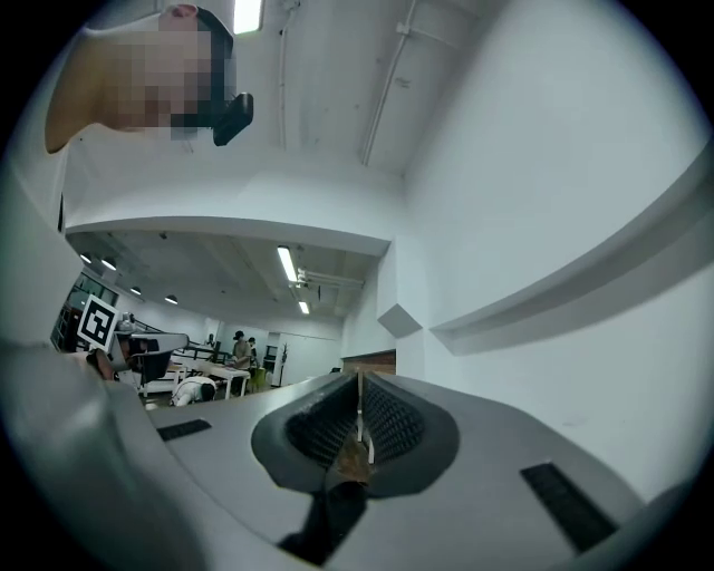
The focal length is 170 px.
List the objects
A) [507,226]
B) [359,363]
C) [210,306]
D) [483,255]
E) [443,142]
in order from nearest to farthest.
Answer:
[507,226]
[483,255]
[443,142]
[359,363]
[210,306]

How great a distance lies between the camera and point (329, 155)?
1658 mm

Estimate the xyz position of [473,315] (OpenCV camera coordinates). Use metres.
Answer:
(0.506, 0.113, 0.636)

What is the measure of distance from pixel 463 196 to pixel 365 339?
240.6cm

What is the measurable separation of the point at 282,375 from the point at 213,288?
428.1cm

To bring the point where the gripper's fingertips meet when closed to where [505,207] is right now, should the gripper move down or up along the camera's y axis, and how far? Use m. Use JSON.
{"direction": "up", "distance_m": 0.351}

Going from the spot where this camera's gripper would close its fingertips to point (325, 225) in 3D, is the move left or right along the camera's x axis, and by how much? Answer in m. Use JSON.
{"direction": "left", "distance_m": 0.226}

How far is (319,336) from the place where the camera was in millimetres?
5935

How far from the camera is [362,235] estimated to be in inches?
49.87

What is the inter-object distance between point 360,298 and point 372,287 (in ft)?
3.018

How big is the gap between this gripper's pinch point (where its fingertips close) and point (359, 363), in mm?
3951

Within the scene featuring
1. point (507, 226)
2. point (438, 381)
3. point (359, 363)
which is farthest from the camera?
point (359, 363)

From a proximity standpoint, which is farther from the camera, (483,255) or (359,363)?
(359,363)

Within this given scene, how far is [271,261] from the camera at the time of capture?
3.981m

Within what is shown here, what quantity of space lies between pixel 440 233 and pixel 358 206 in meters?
0.769

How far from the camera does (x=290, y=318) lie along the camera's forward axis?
5.874 metres

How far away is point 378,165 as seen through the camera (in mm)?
1642

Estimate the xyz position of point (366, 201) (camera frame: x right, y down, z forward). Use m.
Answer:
(0.098, -0.797, 1.435)

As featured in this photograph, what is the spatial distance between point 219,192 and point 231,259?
135.68 inches

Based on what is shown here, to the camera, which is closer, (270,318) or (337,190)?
(337,190)

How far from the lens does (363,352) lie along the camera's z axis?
270.7cm

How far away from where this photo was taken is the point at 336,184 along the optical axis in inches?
57.68

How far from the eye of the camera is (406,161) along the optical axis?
5.066 ft

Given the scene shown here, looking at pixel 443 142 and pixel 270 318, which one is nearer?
pixel 443 142

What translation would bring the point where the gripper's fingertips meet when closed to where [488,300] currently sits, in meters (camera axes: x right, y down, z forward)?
(0.497, -0.009, 0.425)

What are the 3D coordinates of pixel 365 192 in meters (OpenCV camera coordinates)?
(0.092, -0.922, 1.485)

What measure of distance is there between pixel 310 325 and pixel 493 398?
5962mm
